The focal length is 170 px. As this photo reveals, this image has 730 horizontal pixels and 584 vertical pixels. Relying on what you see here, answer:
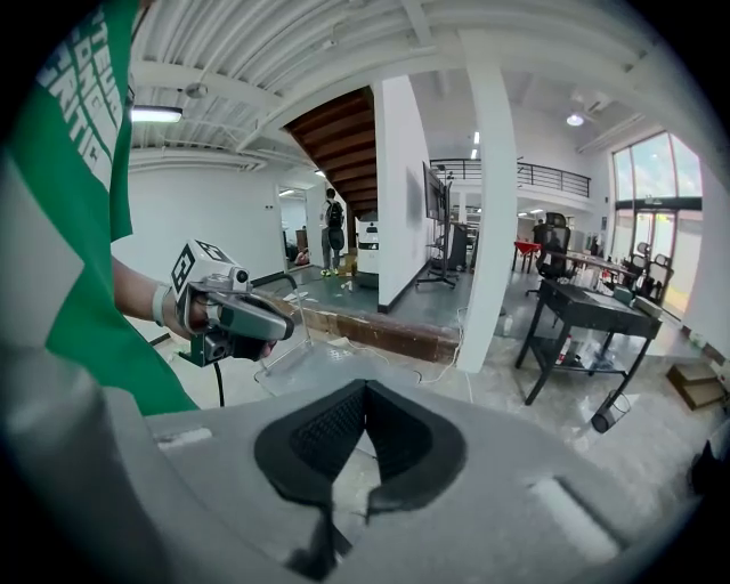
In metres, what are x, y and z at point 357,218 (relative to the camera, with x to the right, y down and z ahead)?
(-0.164, -1.673, 3.552)

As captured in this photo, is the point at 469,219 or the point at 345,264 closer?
the point at 345,264

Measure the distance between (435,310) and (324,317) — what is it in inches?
48.17

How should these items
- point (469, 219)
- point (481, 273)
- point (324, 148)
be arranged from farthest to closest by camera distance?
point (469, 219) > point (324, 148) > point (481, 273)

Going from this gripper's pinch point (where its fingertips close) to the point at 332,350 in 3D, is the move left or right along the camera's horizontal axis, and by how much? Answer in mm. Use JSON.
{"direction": "left", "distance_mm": 269}

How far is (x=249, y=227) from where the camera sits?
9.052 ft

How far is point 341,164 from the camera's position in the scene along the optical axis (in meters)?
2.255

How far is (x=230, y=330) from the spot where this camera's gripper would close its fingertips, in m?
0.158

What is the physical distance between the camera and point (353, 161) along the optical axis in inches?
85.33

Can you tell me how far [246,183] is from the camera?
8.160 feet

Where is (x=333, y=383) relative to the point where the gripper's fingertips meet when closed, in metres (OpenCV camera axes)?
(-0.205, 0.540, 0.974)

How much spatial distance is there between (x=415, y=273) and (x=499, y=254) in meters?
1.862

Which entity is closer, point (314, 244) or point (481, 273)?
point (481, 273)

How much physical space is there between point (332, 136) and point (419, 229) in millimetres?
1920

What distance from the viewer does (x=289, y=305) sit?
215.8cm

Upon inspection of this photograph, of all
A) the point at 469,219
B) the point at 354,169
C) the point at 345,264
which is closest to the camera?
the point at 354,169

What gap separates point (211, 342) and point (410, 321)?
1.581m

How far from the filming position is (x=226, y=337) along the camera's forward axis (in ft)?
0.666

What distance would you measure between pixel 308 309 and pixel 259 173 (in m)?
2.947

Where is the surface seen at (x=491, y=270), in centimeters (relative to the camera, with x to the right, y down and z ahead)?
(84.1, -16.6, 100.2)

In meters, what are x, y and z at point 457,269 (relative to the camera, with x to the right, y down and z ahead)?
(1.973, -0.553, 3.401)

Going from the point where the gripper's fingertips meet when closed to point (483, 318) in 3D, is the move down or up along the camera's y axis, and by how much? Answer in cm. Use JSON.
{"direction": "down", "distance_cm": 11.7}

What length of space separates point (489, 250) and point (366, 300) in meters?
1.444

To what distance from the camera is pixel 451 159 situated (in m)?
4.811

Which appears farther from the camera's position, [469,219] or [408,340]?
[469,219]

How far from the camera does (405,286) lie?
2285 millimetres

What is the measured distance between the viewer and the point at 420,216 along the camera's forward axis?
2.672 meters
